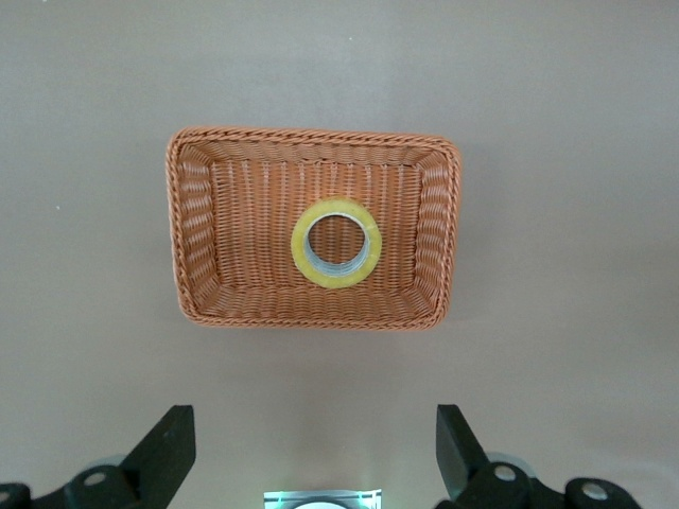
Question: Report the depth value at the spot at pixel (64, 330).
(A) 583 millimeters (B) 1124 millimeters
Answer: A

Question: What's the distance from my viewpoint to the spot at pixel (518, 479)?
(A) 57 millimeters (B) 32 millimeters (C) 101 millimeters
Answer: C

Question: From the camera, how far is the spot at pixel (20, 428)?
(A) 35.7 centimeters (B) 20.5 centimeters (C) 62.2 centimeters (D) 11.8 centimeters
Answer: C

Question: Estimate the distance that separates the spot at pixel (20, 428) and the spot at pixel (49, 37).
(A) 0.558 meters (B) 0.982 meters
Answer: A

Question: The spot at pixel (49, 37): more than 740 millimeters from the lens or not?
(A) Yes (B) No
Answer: B

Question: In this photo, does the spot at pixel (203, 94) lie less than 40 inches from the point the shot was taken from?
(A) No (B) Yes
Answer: B

